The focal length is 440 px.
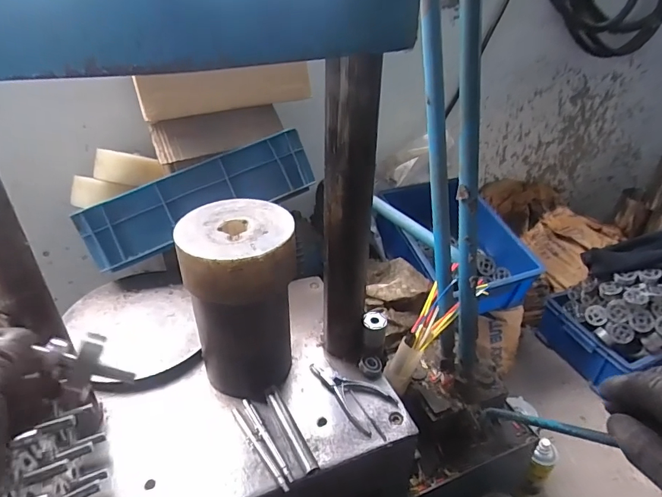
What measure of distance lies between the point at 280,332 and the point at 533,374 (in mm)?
1042

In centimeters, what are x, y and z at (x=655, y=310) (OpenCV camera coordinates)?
(82.1, 15.6, 110.5)

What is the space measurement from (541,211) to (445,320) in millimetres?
1100

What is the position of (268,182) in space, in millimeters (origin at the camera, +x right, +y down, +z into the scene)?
(-119, -127, 835)

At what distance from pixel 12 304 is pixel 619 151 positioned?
2.109 metres

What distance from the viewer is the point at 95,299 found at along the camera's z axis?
776 millimetres

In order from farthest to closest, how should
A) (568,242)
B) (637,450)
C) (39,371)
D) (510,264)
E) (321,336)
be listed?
1. (568,242)
2. (510,264)
3. (321,336)
4. (39,371)
5. (637,450)

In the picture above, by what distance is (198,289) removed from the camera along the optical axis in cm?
53.8

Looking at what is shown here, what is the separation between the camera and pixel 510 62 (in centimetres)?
130.7

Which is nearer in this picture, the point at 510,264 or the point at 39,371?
the point at 39,371

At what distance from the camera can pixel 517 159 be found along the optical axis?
1543 millimetres

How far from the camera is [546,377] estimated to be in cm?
132.4

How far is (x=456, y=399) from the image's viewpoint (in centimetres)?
74.2

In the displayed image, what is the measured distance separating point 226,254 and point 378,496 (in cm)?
56.0

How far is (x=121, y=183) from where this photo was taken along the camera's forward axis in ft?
2.935

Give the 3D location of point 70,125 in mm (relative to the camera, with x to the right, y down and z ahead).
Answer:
(-547, -258, 918)

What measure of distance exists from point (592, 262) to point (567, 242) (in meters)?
0.345

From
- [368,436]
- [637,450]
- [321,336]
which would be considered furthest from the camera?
[321,336]

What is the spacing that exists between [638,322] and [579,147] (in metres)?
0.836

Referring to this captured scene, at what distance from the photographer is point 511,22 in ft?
3.980

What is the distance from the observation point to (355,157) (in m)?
0.530

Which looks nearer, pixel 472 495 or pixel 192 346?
pixel 192 346

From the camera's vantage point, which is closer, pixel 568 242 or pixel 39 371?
pixel 39 371
